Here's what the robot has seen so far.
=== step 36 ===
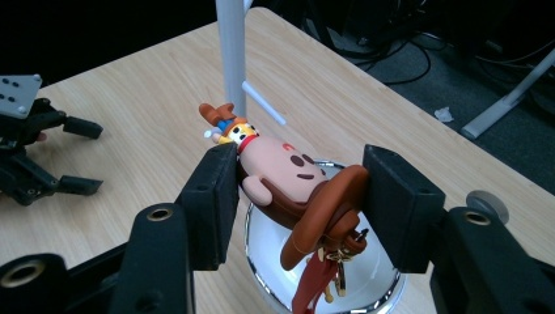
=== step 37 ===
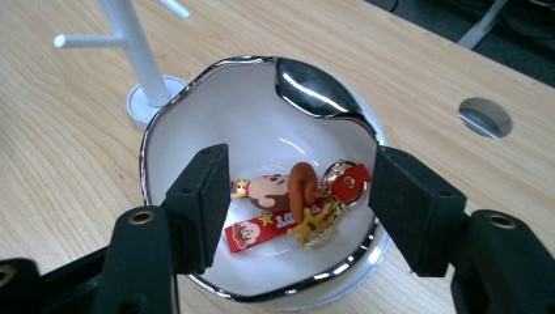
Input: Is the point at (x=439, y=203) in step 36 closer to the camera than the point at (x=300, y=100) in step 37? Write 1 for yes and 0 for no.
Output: 1
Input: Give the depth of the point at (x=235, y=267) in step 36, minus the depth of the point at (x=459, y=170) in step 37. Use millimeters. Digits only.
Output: 51
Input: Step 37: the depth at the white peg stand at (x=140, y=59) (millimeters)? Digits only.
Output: 214
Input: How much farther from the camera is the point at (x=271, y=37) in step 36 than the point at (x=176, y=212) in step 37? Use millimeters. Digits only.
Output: 466
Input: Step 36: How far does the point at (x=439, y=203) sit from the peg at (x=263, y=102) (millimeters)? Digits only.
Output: 206
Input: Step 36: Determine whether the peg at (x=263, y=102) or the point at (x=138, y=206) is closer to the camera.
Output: peg at (x=263, y=102)
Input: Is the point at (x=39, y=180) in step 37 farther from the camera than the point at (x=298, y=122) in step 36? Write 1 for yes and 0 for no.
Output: 0
